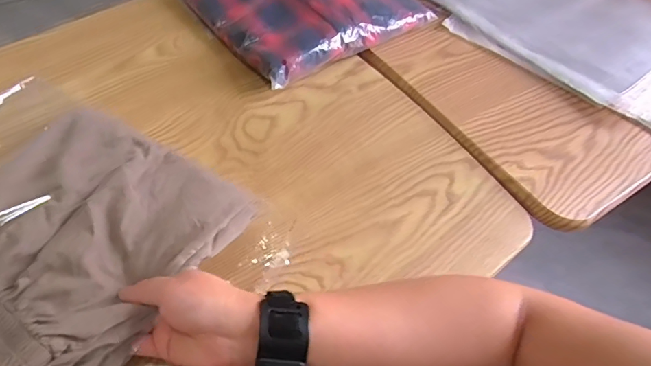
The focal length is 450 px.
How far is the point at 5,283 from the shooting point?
0.338 meters

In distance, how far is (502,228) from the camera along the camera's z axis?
520 millimetres

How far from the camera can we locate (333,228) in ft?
1.568

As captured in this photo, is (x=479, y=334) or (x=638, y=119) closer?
(x=479, y=334)

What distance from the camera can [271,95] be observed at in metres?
0.570

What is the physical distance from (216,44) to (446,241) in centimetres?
38.5

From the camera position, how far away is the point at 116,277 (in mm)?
364

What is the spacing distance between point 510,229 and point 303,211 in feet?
0.725

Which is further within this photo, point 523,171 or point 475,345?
point 523,171

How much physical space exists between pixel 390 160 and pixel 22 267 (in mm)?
391

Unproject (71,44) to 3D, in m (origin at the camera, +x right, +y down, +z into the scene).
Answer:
(-0.351, -0.192, 0.578)

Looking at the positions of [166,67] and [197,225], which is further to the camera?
[166,67]

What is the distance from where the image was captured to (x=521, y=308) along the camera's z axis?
0.345 m

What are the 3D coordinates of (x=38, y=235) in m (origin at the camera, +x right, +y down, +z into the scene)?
(-0.249, 0.046, 0.363)

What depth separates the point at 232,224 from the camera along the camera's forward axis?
40.7 cm

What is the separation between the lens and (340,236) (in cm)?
47.5

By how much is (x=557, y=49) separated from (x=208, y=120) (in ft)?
1.641

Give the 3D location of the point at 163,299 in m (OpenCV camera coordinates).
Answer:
(-0.122, 0.087, 0.329)

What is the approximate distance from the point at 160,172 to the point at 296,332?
21.3 centimetres

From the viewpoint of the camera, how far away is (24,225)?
0.361 metres

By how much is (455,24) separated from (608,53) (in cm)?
21.9

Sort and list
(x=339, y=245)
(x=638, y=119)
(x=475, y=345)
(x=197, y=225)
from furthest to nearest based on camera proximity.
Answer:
(x=638, y=119), (x=339, y=245), (x=197, y=225), (x=475, y=345)

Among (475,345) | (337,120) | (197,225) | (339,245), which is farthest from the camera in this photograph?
(337,120)
